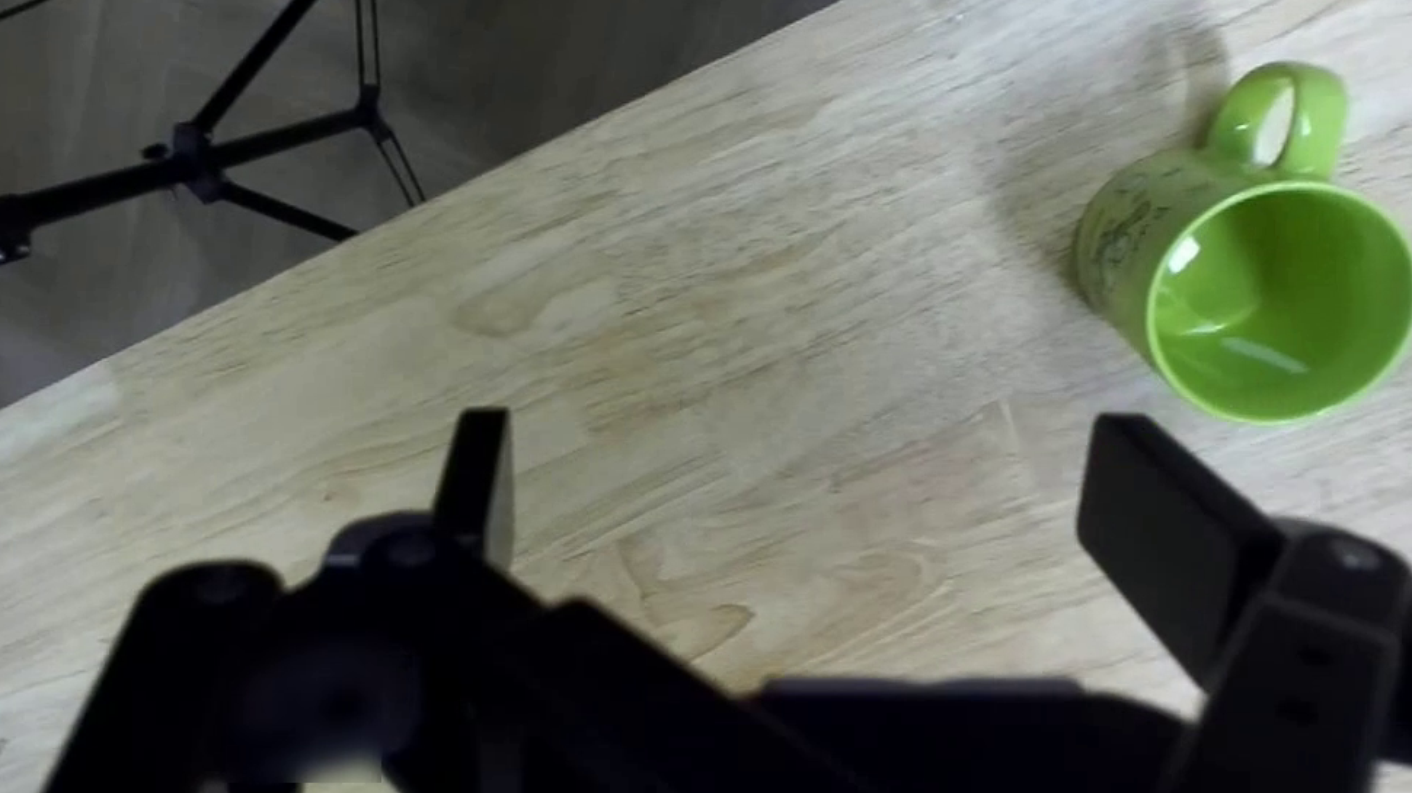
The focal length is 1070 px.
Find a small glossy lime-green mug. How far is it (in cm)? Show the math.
Location: (1284, 288)
Opposite edges: (1180, 147), (1364, 391)
Size in pixels = sqrt((1364 - 1180)**2 + (391 - 147)**2) = 306 px
True size ~ 11.0 cm
Distance = focal length * true size / size in pixels = 1070 * 11.0 / 306 = 38.5 cm
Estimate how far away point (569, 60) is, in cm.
116.9
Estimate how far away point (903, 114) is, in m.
0.452
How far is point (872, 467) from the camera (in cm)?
49.8
